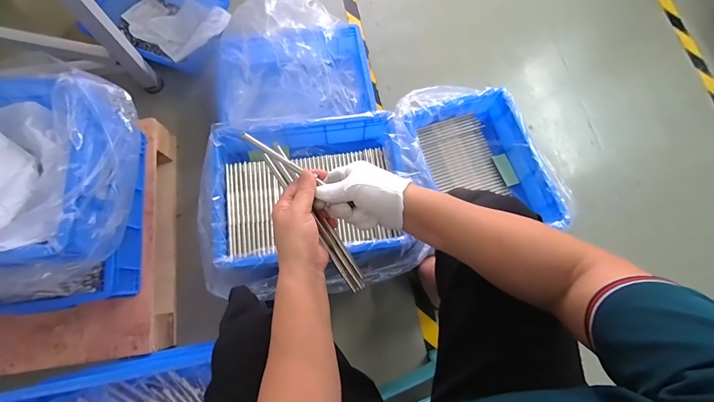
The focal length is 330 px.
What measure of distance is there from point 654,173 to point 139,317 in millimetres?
1478

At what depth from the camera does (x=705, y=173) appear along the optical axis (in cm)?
100.6

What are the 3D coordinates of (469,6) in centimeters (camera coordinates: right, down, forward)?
(35.7, -61.8, 105.8)

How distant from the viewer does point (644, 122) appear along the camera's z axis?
99.0cm

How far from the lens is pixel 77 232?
525 mm

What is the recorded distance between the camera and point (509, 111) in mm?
894

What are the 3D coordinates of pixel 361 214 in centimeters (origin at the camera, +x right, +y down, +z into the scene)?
(0.5, 1.6, 39.8)

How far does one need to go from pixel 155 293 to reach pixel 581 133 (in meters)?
1.243

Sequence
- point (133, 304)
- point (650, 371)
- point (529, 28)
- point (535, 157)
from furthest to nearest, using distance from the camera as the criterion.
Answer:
point (529, 28), point (535, 157), point (133, 304), point (650, 371)

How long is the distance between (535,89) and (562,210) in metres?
0.463

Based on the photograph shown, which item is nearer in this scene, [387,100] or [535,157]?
[535,157]

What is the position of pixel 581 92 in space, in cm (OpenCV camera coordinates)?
(68.2, -32.8, 101.1)

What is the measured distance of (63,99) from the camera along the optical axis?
1.829 feet

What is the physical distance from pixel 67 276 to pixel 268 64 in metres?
0.576

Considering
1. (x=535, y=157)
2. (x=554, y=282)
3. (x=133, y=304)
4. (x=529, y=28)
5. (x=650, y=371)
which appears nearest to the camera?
(x=650, y=371)

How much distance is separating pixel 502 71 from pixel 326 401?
1109 millimetres

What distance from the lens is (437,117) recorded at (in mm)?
893

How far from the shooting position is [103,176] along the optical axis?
58.3cm

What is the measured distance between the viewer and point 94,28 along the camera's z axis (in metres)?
0.736

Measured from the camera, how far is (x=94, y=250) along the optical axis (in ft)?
1.854

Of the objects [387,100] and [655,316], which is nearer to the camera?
[655,316]

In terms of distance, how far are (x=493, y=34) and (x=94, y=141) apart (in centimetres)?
109.1

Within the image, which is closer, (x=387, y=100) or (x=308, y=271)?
(x=308, y=271)
